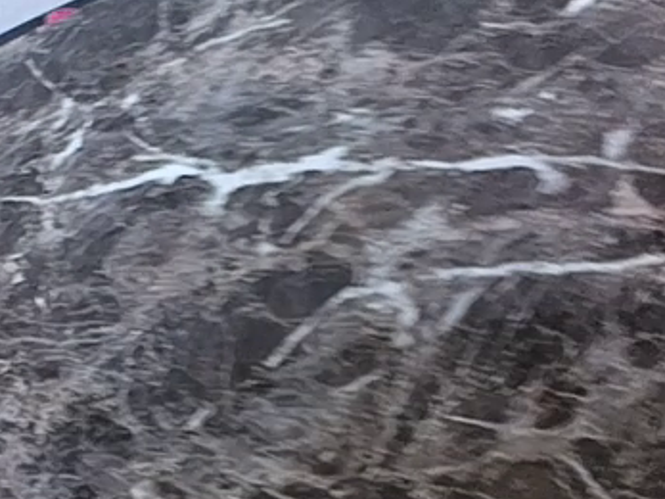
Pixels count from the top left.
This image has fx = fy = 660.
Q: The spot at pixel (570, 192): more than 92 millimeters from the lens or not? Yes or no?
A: yes
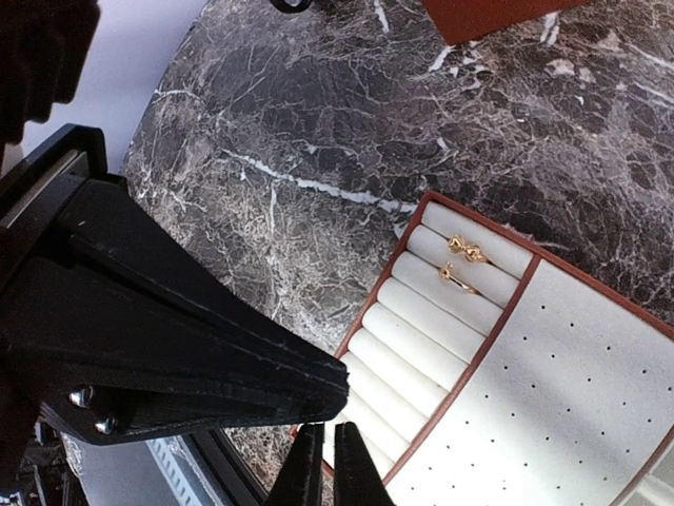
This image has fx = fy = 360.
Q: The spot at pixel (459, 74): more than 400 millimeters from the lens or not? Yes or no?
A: no
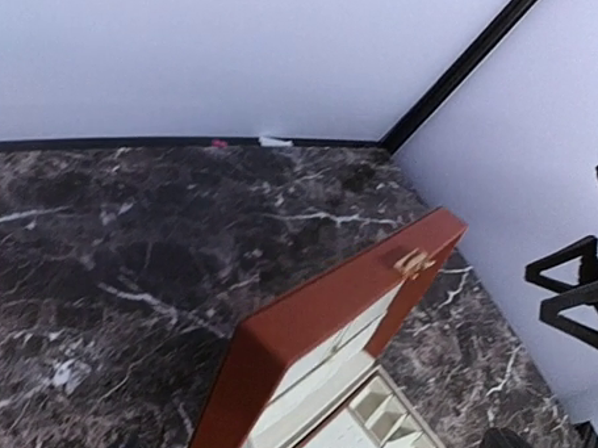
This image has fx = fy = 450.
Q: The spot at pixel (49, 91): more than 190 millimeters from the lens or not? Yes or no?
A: yes
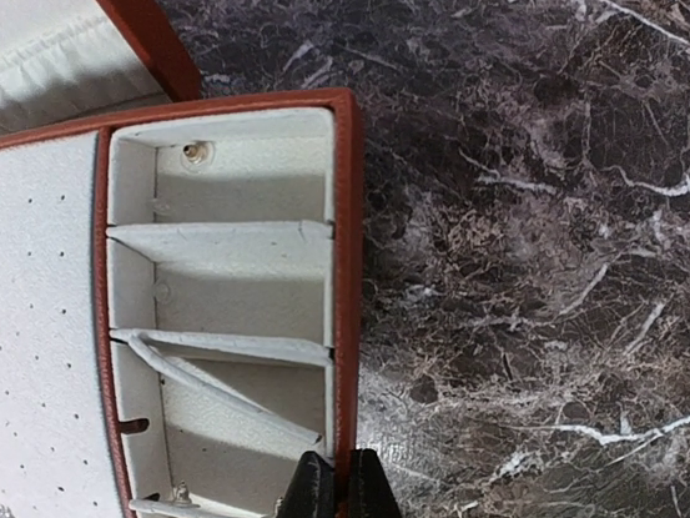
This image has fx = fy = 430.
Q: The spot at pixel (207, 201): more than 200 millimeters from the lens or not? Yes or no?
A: no
